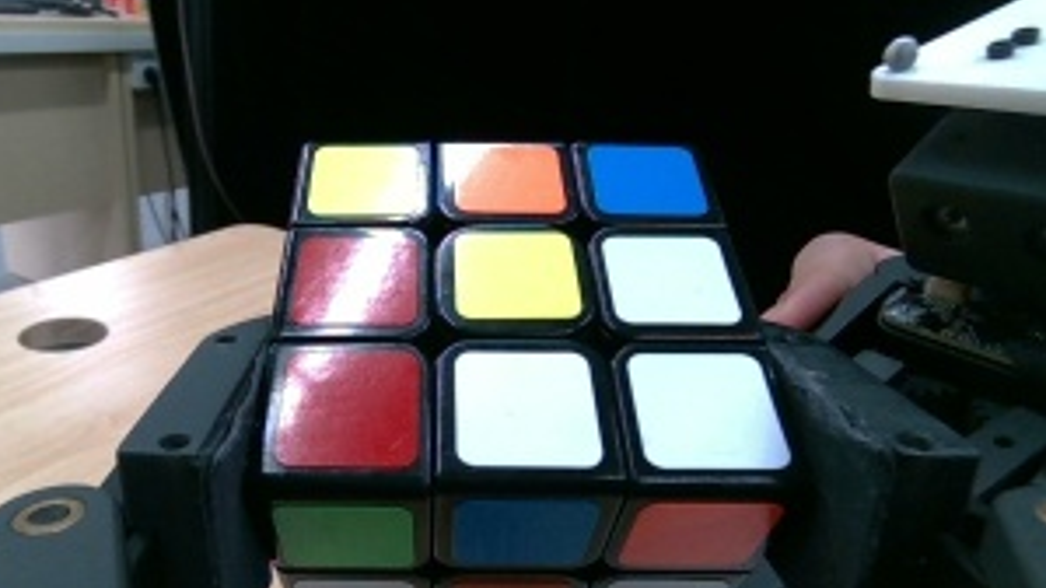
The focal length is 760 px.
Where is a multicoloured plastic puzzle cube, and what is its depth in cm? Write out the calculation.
Location: (526, 456)
Edge pixels: (267, 407), (778, 407)
Apparent span = 778 - 267 = 511 px
Physical span ≈ 5.6 cm
Distance from the camera = focal length · physical span / apparent span = 760 · 5.6 / 511 = 8.3 cm
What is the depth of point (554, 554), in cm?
8.6
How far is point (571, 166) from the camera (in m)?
0.11
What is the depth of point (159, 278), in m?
0.54
